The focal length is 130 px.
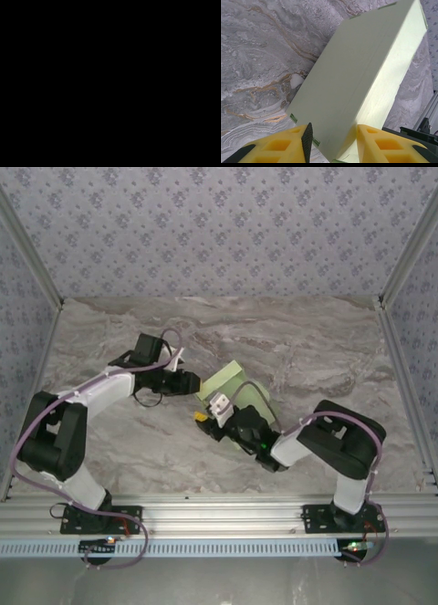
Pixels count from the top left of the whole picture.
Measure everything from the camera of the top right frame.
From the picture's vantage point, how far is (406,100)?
0.396 metres

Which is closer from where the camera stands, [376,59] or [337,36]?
[376,59]

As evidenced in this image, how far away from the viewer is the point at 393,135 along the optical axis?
0.071 m

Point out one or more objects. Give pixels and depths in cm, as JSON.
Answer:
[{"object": "box", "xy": [356, 68], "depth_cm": 11.5}]

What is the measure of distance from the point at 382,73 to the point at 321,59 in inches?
3.63

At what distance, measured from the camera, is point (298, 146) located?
0.208 feet

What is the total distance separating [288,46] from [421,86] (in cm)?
50.1

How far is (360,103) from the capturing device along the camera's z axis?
94 mm

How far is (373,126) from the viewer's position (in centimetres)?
10.6

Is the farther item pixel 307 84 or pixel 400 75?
pixel 307 84

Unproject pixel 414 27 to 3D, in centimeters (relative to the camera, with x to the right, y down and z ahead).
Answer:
(7.2, -4.8, 11.5)

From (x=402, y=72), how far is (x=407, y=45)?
0.024 metres

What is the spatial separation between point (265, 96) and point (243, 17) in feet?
0.280

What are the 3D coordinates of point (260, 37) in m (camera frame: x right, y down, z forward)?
(-0.078, -0.049, 0.146)

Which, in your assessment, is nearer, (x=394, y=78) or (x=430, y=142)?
(x=394, y=78)

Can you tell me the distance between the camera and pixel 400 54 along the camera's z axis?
0.110 metres

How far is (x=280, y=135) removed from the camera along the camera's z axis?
7.2cm

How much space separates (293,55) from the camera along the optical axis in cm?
17.1
